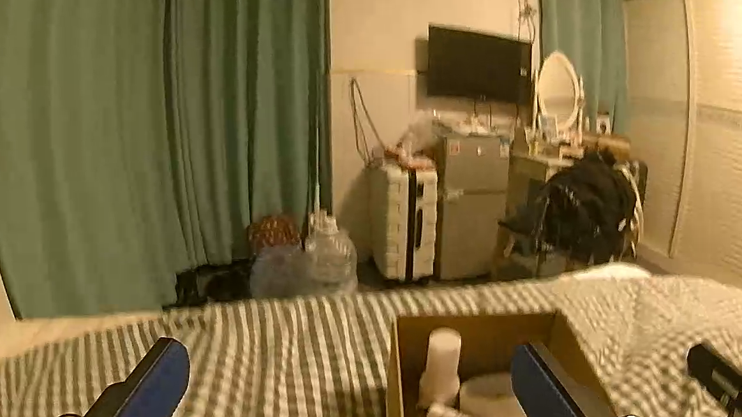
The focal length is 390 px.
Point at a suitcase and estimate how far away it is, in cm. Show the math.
Position in the image: (404, 198)
Endpoints: (403, 169), (403, 281)
Apparent span = 281 - 169 = 112 px
Actual span ≈ 58.8 cm
Depth = focal length × actual span / apparent span = 390 × 58.8 / 112 = 204.8 cm
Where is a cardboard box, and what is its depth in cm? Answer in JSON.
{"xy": [490, 336], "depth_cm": 39.0}
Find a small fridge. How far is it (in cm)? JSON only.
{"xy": [472, 164], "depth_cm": 196.7}
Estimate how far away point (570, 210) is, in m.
1.339
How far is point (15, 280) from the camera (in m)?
0.633
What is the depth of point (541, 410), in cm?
8.8
